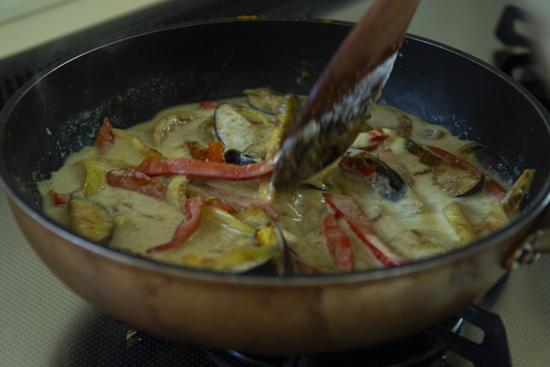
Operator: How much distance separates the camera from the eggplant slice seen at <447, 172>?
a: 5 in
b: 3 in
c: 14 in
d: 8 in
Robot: c: 14 in
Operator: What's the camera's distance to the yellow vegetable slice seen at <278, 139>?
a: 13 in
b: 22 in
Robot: a: 13 in
